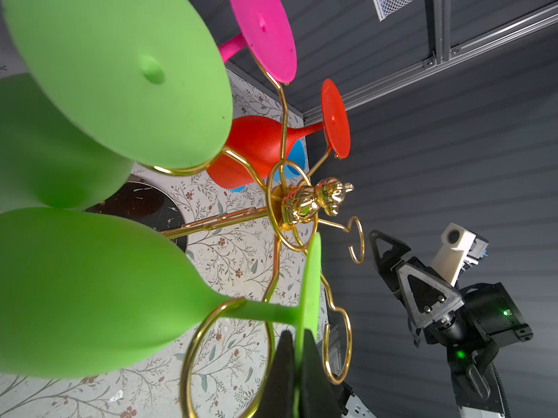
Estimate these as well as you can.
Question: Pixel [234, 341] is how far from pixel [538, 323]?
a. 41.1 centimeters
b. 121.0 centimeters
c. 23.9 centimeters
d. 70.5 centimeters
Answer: d. 70.5 centimeters

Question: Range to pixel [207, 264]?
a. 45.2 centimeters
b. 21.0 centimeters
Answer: a. 45.2 centimeters

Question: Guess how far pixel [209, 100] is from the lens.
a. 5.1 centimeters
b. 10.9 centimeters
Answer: b. 10.9 centimeters

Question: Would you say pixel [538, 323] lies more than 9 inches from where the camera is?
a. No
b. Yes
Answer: b. Yes

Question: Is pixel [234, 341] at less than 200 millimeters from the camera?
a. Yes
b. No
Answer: b. No

